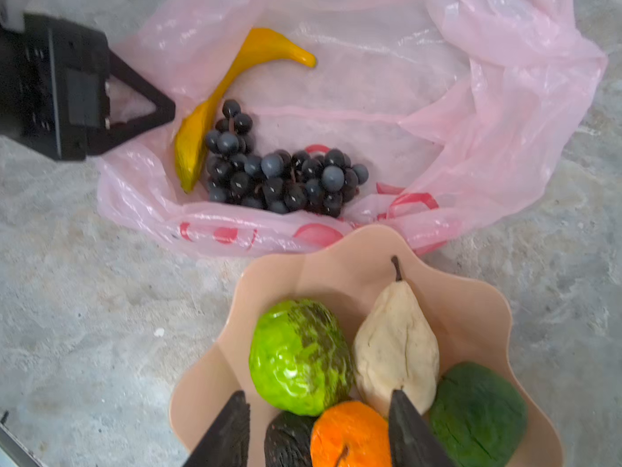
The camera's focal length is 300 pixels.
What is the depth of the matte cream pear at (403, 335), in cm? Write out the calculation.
Actual size ≈ 5.8 cm
Edges: (354, 338), (434, 334)
Size in pixels = sqrt((434 - 354)^2 + (338 - 334)^2) = 80 px
Distance = focal length * actual size / size in pixels = 300 * 5.8 / 80 = 21.8 cm
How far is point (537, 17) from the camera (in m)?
0.201
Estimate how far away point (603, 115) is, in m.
0.327
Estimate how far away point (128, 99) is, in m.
0.220
